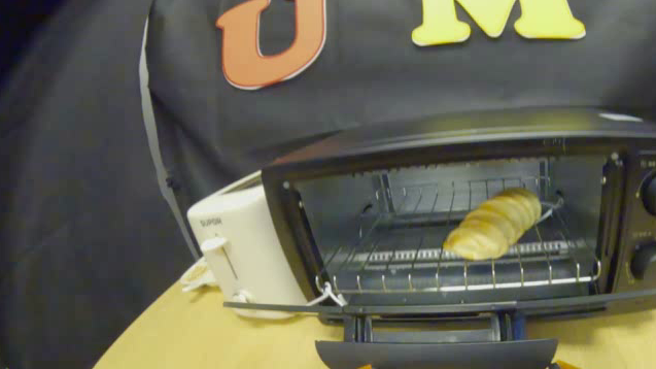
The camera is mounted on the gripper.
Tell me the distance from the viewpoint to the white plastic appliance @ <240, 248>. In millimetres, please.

Approximately 329 mm.

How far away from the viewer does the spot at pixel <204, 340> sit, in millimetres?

Approximately 360 mm.

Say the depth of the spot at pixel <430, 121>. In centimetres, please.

Approximately 33.4 cm.

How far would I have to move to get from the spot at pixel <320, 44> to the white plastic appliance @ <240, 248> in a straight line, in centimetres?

Approximately 50.9 cm.

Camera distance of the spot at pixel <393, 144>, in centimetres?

Approximately 22.0 cm.

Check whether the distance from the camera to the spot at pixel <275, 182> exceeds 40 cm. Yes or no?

No.

